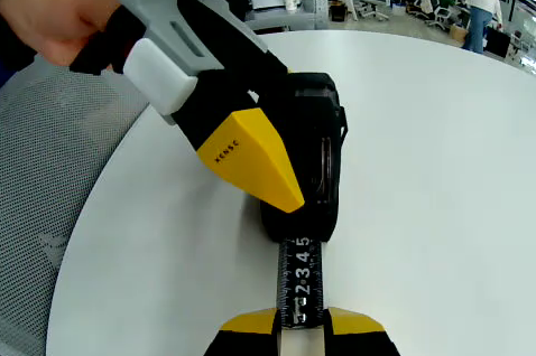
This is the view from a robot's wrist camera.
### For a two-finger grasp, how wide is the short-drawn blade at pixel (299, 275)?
2.2 centimetres

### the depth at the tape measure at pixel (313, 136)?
11.2 centimetres

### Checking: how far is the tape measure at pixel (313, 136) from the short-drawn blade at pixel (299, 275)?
7.1 centimetres

